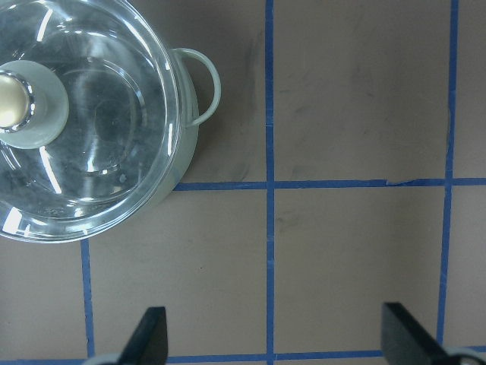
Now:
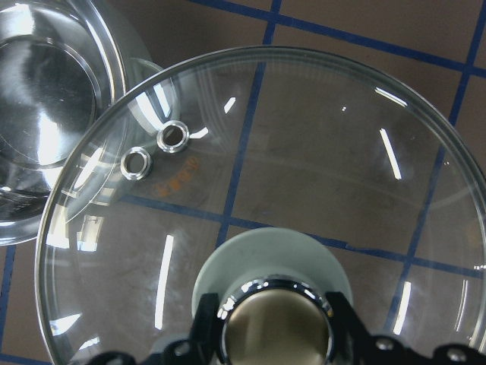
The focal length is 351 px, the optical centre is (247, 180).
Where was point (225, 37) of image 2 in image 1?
[231, 22]
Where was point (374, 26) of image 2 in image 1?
out of view
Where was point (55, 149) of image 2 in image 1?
hidden
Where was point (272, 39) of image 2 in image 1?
[273, 13]
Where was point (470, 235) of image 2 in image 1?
out of view
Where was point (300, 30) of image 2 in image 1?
out of view
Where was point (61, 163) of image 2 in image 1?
hidden
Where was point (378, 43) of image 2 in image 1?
out of view
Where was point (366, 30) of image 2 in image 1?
out of view
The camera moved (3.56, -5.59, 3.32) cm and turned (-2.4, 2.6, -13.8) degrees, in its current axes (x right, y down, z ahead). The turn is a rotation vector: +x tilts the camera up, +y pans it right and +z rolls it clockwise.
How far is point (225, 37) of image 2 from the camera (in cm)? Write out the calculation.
In image 1: (231, 22)
Lens distortion: small
With the camera's turn undone = (231, 22) rotated by (2.4, -2.6, 13.8) degrees = (255, 3)
Disparity in y = 3 - 37 = -34 px
Pixels from centre = 3 - 180 = -177 px
Depth = (focal length * move down - pixels from centre * move ahead) / disparity = (351 * (-5.59) - (-177) * 3.32) / (-34) = (-1962.09 - (-587.64)) / (-34) = -1374.45 / (-34) = 40.4 cm
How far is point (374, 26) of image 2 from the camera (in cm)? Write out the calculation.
In image 1: out of view, so can't triangulate
Estimated depth ≈ 40.1 cm
